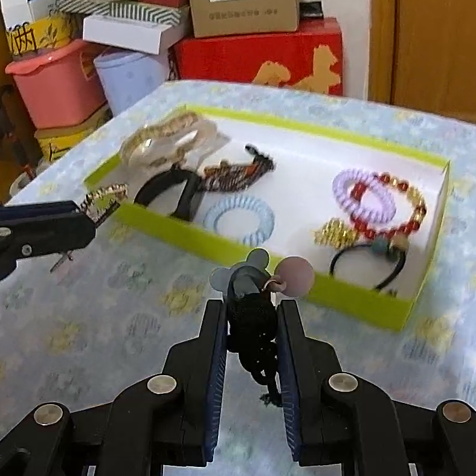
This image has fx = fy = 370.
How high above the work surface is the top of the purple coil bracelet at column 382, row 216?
~1.7 centimeters
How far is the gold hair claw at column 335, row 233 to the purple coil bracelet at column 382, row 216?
~3.9 centimeters
